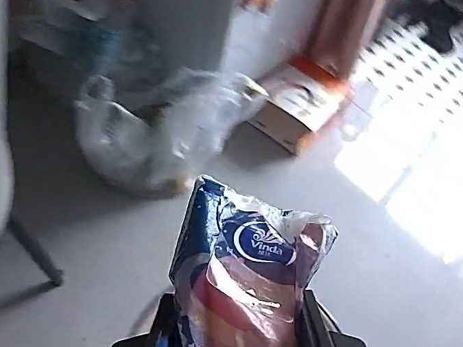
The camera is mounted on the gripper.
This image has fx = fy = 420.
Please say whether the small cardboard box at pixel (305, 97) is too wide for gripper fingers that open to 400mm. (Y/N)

N

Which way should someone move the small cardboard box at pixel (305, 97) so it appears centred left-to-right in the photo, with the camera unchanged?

left

